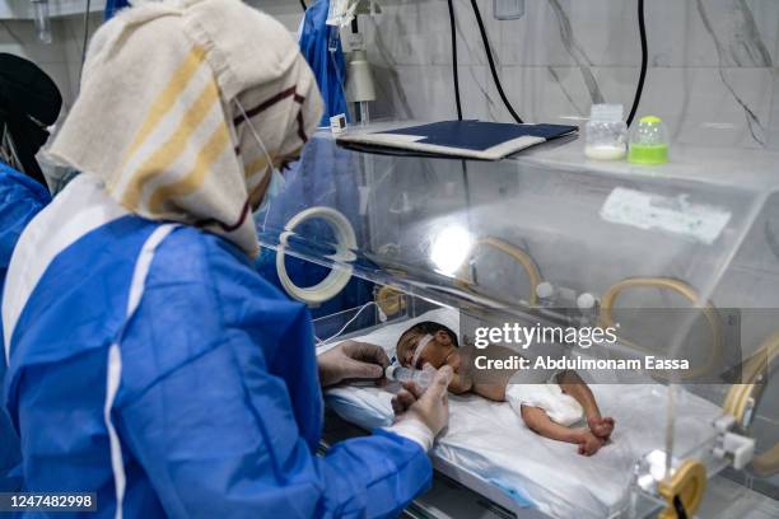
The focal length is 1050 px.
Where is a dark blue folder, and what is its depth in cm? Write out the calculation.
Location: (457, 138)
Edge pixels: (340, 143), (577, 130)
Span in the image = √((577 − 340)² + (143 − 130)²) = 237 px
Real span ≈ 36.1 cm
Distance from the camera = focal length × real span ÷ span in the image = 1050 × 36.1 ÷ 237 = 159.9 cm
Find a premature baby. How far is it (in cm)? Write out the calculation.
Location: (512, 387)
Edge pixels: (402, 336), (609, 433)
Span in the image = √((609 − 402)² + (433 − 336)²) = 229 px
Real span ≈ 32.9 cm
Distance from the camera = focal length × real span ÷ span in the image = 1050 × 32.9 ÷ 229 = 150.9 cm
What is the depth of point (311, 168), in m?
1.848
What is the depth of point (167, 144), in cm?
117.0
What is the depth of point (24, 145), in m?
1.872
